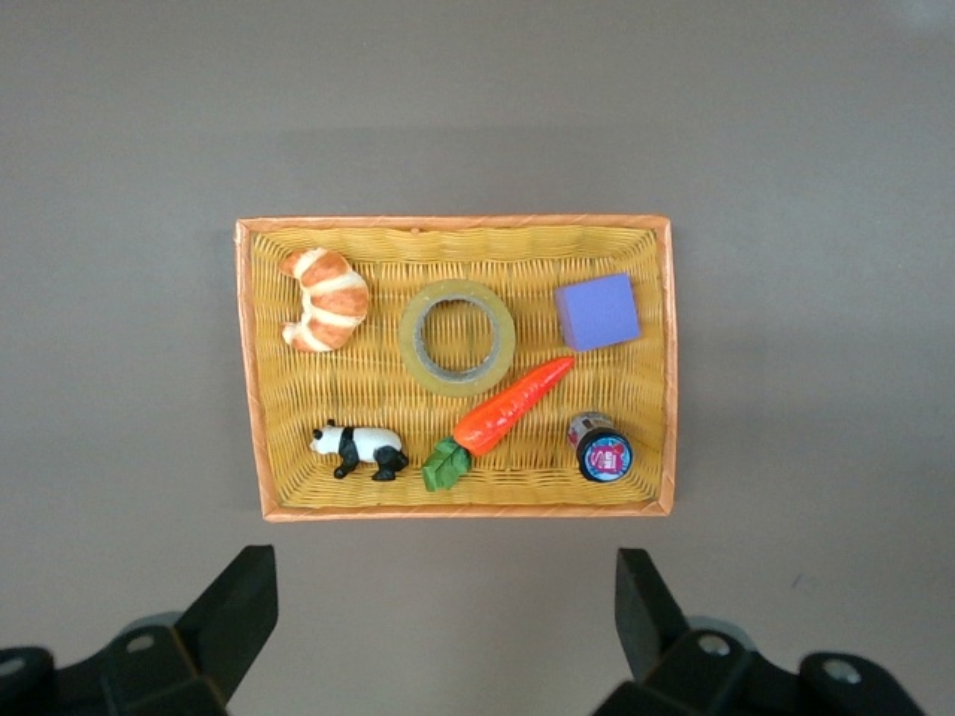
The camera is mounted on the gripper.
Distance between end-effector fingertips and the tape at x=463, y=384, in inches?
The fingertips are 15.3 in from the tape at x=463, y=384.
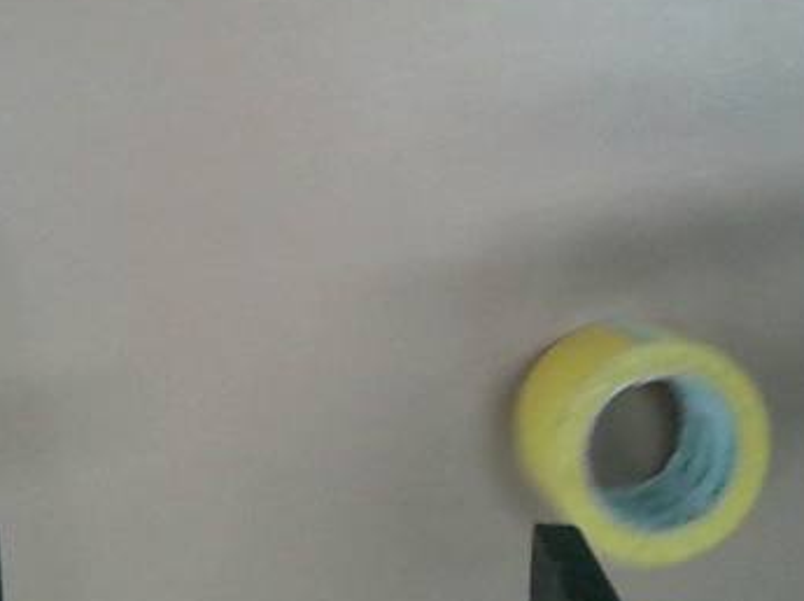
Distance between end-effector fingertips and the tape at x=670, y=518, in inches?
The fingertips are 13.2 in from the tape at x=670, y=518.
